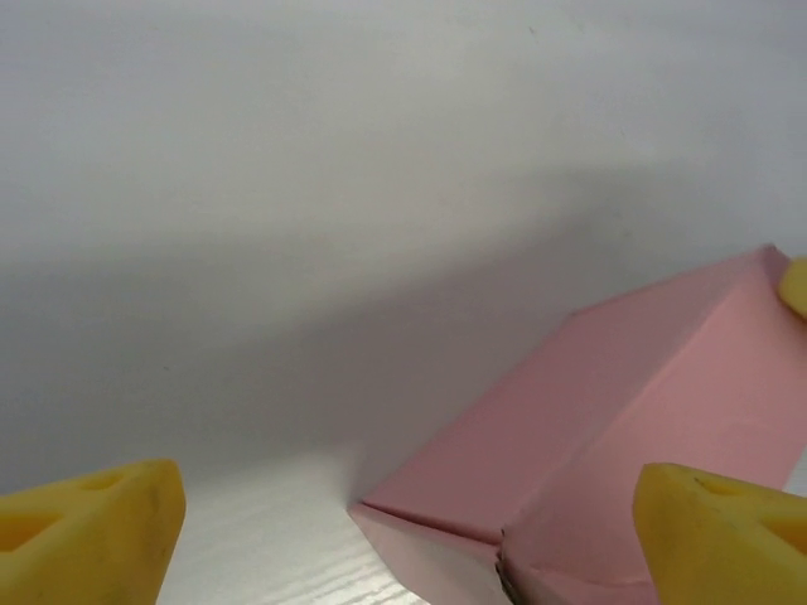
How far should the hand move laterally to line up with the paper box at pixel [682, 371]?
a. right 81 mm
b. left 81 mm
a.
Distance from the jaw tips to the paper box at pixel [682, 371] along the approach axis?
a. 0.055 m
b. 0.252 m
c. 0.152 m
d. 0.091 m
a.
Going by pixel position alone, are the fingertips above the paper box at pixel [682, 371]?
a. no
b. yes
a.
